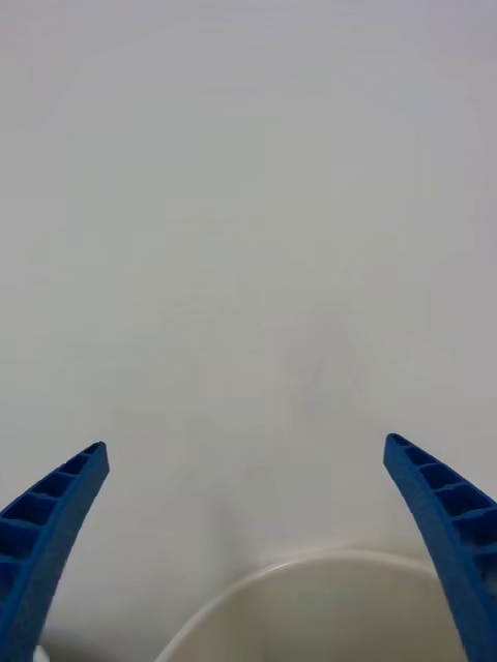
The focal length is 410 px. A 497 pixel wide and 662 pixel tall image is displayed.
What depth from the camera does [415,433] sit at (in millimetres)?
228

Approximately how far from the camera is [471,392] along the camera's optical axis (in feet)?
0.73

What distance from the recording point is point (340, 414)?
228 millimetres

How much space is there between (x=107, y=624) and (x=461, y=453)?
0.26 metres

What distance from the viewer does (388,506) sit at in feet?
0.79

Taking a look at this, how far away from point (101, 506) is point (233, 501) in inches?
3.29

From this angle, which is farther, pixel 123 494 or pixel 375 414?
pixel 123 494

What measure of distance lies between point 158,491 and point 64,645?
0.471 ft

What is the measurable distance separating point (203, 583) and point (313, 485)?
0.336ft

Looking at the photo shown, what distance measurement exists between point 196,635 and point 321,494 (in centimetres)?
10.8

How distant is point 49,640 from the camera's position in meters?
0.28

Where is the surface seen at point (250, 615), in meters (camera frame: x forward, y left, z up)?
(0.244, -0.002, -0.173)

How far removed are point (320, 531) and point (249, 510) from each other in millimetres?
46

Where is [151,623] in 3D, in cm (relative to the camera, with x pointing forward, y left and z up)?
(27.0, 6.4, -19.7)

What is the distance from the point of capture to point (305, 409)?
229 millimetres

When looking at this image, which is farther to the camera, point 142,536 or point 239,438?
point 142,536

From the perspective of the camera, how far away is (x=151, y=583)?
0.867 feet

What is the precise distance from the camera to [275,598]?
0.803ft

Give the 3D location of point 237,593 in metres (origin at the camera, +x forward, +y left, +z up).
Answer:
(0.243, 0.006, -0.158)

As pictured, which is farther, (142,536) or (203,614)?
(142,536)

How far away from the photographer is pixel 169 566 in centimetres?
26.0
